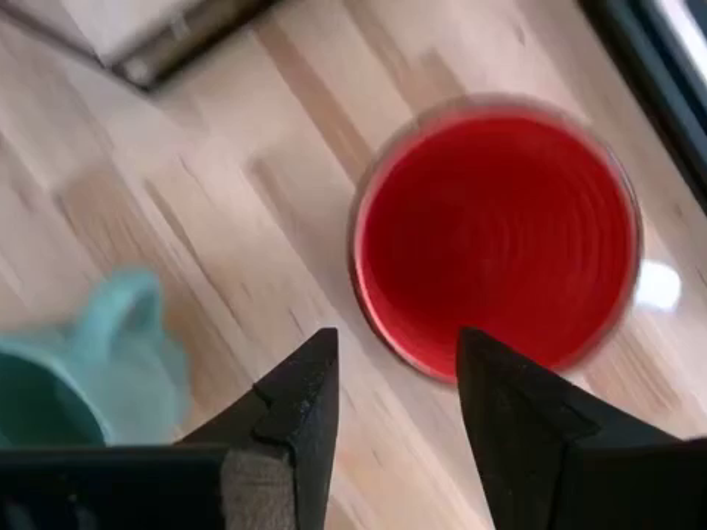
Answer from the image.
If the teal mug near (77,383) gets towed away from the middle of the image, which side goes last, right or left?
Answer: right
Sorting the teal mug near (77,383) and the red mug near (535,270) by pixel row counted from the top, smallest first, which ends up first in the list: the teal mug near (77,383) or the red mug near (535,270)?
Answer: the red mug
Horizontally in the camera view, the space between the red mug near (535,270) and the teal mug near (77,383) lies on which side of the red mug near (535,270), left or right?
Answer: left
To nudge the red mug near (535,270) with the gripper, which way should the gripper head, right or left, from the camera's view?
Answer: right
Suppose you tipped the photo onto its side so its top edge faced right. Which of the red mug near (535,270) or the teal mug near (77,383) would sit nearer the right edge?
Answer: the red mug
